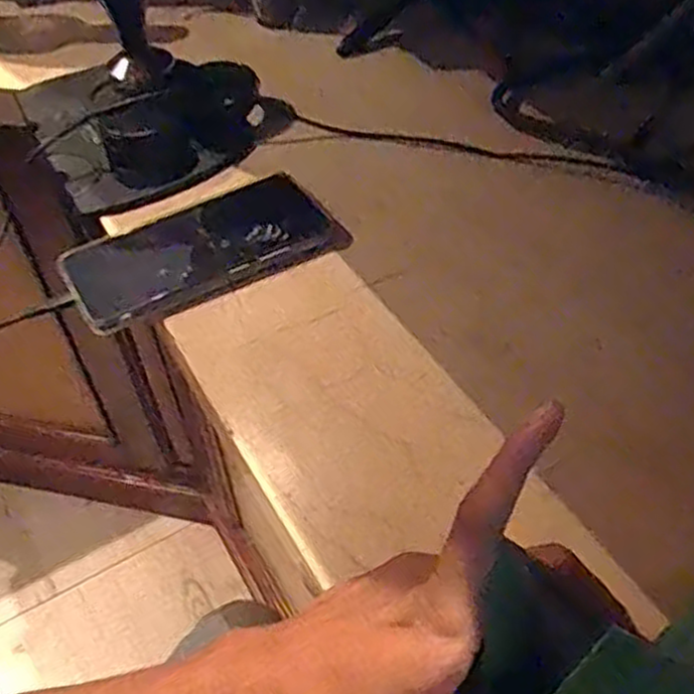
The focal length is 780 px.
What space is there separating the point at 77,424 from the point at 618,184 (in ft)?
3.205

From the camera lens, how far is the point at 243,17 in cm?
76.5

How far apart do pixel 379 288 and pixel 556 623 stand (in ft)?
0.850

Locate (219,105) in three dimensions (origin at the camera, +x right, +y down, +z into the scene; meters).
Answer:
(-0.101, -0.191, 0.625)

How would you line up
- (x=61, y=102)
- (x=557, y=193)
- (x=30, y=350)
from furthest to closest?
(x=30, y=350)
(x=61, y=102)
(x=557, y=193)

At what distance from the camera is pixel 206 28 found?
0.766m

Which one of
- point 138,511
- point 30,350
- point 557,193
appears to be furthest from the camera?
point 138,511

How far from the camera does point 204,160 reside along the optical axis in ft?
1.932

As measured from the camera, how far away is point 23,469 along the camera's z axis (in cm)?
132.2

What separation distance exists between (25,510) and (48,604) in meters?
0.198

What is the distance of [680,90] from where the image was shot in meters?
0.642

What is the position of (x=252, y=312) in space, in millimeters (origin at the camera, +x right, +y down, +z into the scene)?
(-58, -21, 477)

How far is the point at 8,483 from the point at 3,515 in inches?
2.15

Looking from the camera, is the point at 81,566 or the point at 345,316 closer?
the point at 345,316

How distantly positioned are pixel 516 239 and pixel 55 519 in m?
1.089

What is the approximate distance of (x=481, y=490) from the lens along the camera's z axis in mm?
277

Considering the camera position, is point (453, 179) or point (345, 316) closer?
point (345, 316)

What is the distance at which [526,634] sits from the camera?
0.289m

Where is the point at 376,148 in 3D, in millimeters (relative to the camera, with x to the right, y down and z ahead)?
(23, -152, 604)

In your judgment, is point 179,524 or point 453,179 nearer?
point 453,179

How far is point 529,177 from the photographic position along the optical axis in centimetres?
56.6

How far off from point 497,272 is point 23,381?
36.81 inches

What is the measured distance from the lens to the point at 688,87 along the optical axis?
63.9 cm
